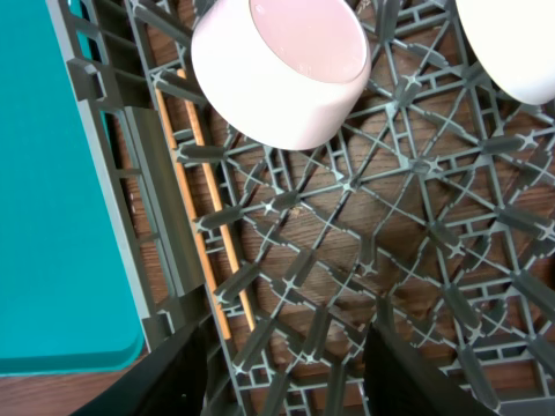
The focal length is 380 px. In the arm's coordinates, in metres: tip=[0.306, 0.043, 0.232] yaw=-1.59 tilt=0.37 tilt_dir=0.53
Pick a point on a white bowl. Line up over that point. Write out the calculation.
White bowl: at (281, 51)
Where the gripper would land: (340, 216)
Error right in the picture ≈ -0.028 m
Error up in the picture ≈ 0.106 m
Picture right, in the arm's axes = (cos(yaw), sin(yaw)) = (cos(-1.59), sin(-1.59)) = (-0.019, -1.000)
Picture up, in the arm's axes = (-sin(yaw), cos(yaw)) = (1.000, -0.019)
Move = error right × picture right + error up × picture up = -0.028 × (-0.019, -1.000) + 0.106 × (1.000, -0.019) = (0.107, 0.026) m
Goal = tip + move = (0.306, 0.043) + (0.107, 0.026) = (0.413, 0.069) m
Length of the move = √(0.107² + 0.026²) = 0.110 m
Lined up before the move (within 0.02 m)? 0.110 ≥ 0.02, so no
